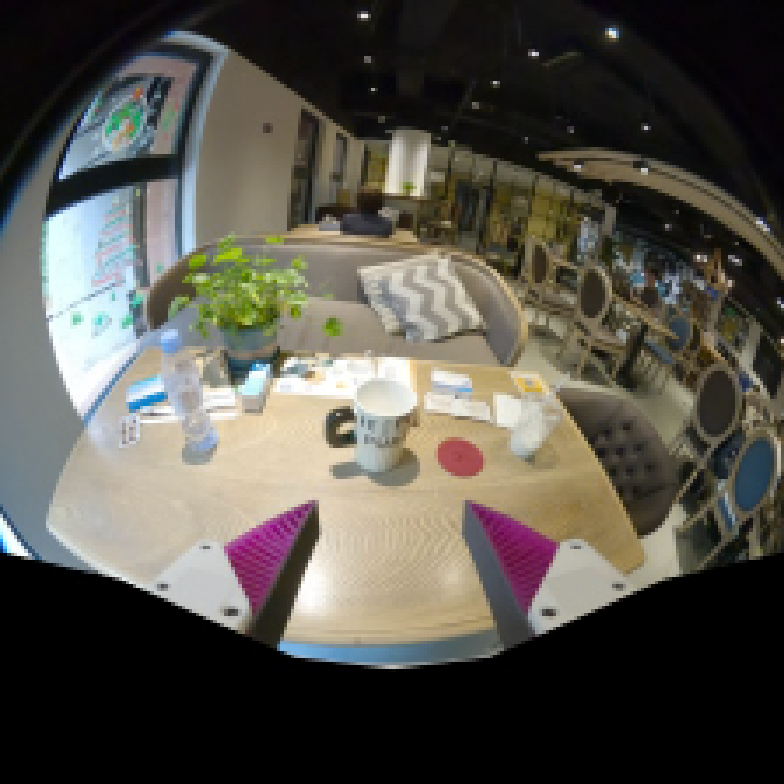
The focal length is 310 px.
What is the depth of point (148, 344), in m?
1.003
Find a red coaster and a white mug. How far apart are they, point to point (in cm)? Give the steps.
Red coaster: pixel (460, 456), depth: about 53.6 cm
White mug: pixel (383, 428), depth: about 41.4 cm
Difference across the image: about 15.1 cm
Depth difference = 53.6 - 41.4 = 12.2 cm
Distance = sqrt(difference across the image^2 + depth difference^2) = sqrt(15.1^2 + 12.2^2) = 19.4 cm
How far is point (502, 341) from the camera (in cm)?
132.8
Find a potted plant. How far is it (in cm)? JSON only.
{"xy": [246, 299], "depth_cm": 52.3}
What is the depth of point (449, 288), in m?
1.370
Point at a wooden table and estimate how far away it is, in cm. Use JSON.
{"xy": [351, 509], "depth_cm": 42.3}
